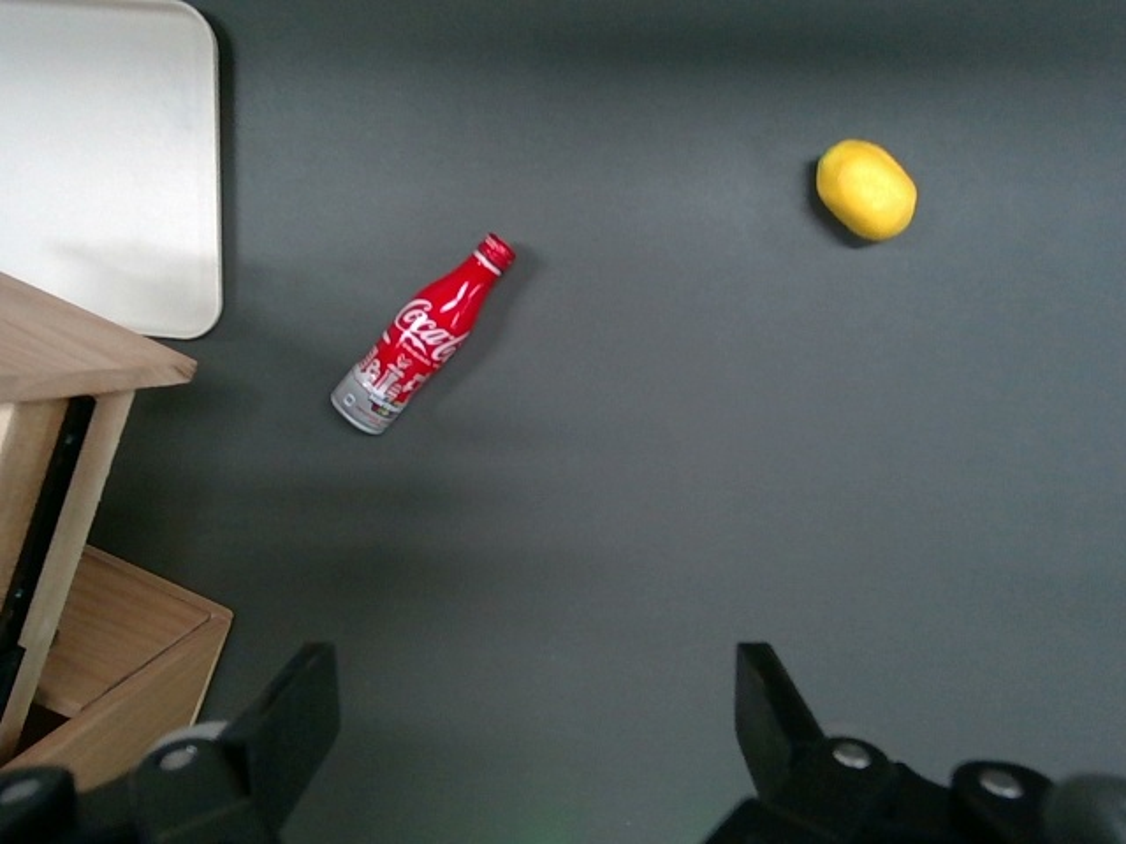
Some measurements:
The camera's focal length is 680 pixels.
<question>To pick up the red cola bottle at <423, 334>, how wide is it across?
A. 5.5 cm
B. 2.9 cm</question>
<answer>A. 5.5 cm</answer>
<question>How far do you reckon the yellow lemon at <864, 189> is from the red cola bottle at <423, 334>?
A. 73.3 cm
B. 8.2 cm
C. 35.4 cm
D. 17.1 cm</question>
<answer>C. 35.4 cm</answer>
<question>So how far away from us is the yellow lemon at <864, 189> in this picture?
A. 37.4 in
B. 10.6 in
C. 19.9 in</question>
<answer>C. 19.9 in</answer>
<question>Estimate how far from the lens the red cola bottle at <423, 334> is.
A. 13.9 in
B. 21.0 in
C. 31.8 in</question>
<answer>B. 21.0 in</answer>
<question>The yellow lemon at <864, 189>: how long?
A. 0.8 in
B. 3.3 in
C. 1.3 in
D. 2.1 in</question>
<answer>B. 3.3 in</answer>
